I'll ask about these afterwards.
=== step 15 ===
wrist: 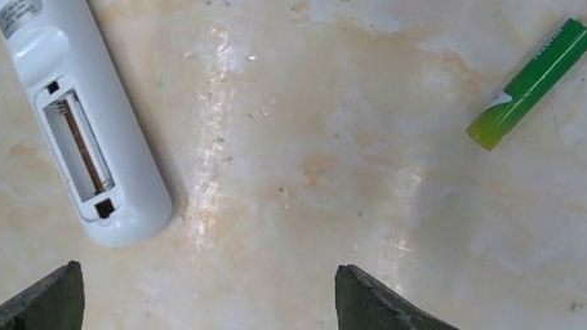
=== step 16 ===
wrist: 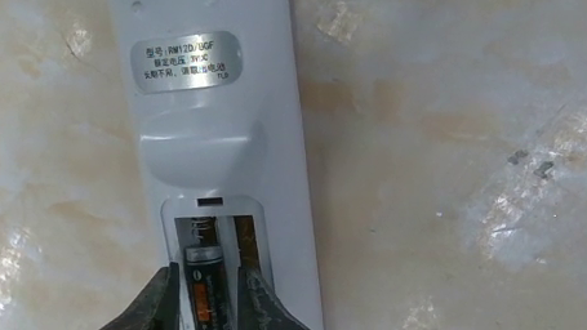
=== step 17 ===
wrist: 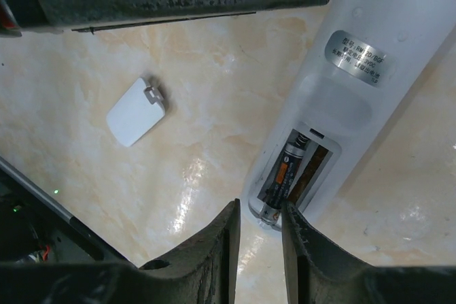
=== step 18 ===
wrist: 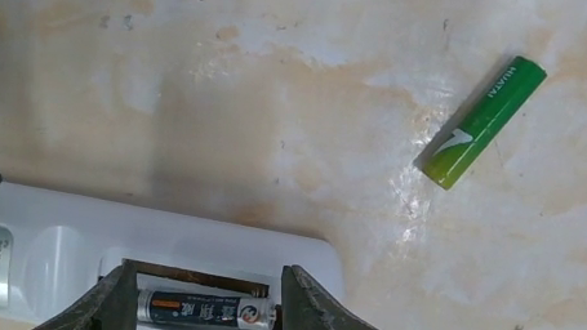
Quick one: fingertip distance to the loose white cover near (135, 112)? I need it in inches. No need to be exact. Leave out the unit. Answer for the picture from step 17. 4
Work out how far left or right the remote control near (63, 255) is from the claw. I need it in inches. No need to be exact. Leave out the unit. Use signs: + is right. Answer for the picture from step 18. -2
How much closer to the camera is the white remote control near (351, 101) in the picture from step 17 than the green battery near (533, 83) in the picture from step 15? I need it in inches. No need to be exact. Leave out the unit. 2
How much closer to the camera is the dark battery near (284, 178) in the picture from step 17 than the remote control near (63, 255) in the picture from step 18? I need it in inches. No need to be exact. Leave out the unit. 1
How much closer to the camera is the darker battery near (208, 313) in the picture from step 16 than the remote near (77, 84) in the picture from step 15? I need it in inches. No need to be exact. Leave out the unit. 3
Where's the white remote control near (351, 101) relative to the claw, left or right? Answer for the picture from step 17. right
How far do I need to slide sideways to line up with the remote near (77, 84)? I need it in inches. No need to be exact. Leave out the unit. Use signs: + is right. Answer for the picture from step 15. -2
